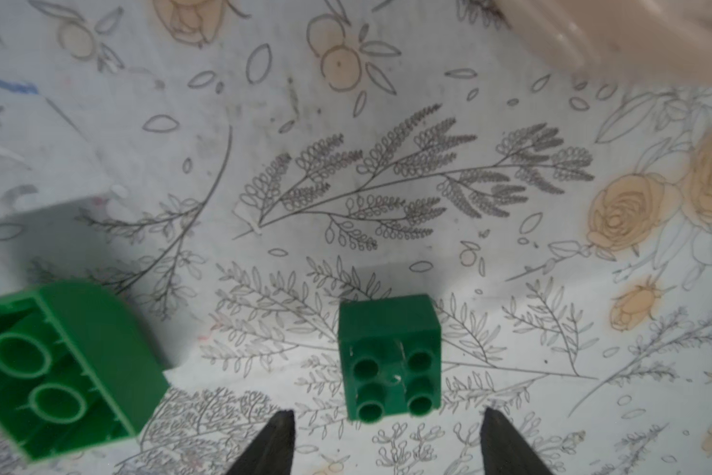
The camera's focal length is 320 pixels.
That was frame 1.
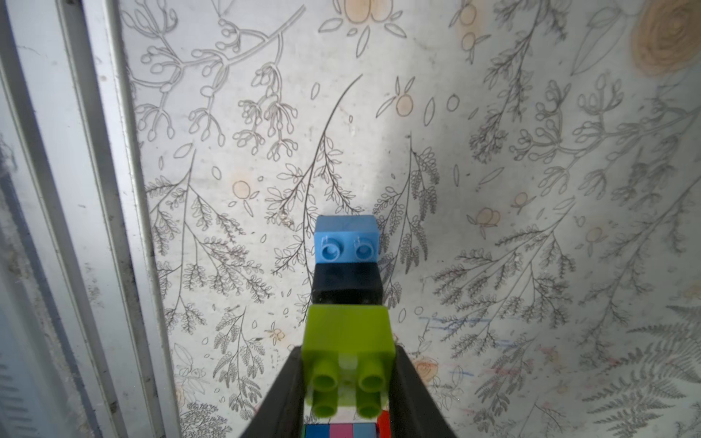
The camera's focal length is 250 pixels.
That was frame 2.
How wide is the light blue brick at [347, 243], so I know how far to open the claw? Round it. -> Approximately 3cm.
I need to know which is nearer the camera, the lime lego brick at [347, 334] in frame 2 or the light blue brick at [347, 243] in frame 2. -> The lime lego brick.
